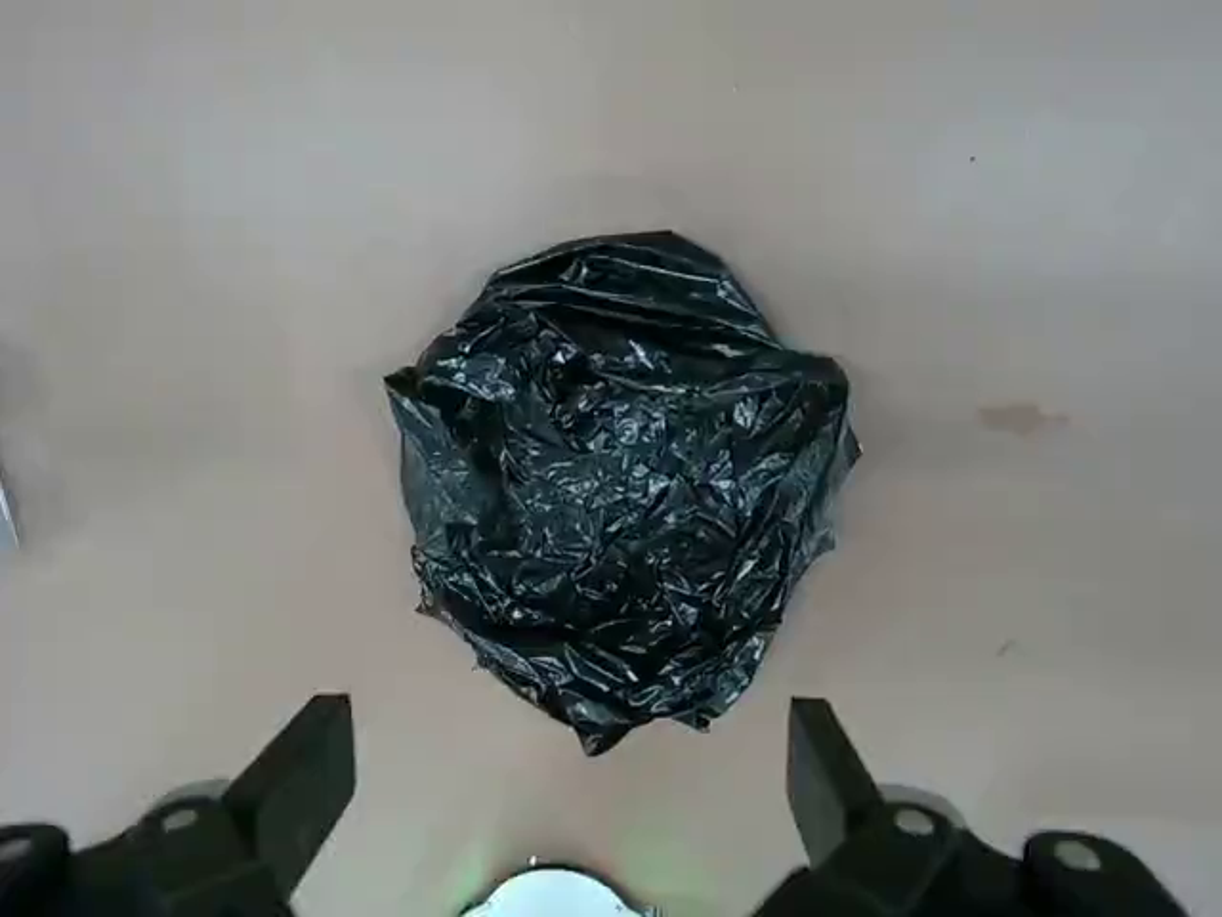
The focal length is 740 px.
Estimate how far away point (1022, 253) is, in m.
0.522
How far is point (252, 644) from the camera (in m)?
0.640
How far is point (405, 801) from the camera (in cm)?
69.2
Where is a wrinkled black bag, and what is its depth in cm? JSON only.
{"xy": [625, 463], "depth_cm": 56.9}
